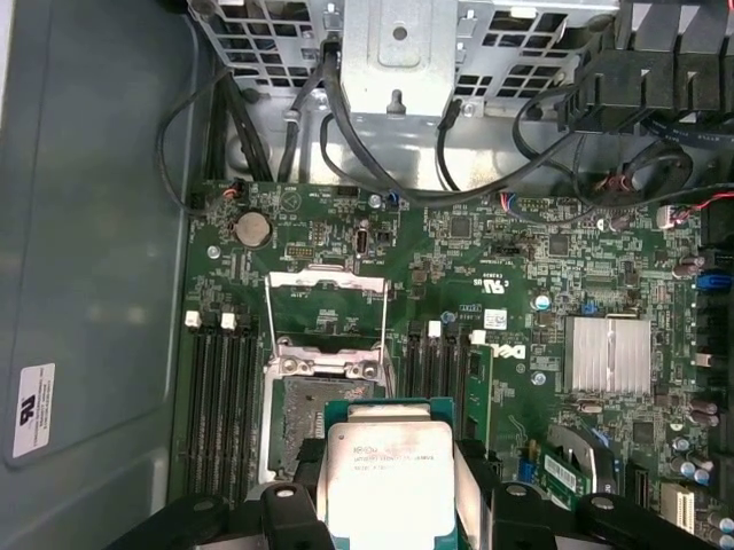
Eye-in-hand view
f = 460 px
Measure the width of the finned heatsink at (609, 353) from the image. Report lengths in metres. It's about 0.047 m across.
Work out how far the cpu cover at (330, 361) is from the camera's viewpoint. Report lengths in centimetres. It's about 25.8 cm away.
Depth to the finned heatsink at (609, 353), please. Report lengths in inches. It's about 9.9 in away.
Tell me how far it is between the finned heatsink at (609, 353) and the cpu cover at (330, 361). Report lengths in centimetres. It's about 15.6 cm.
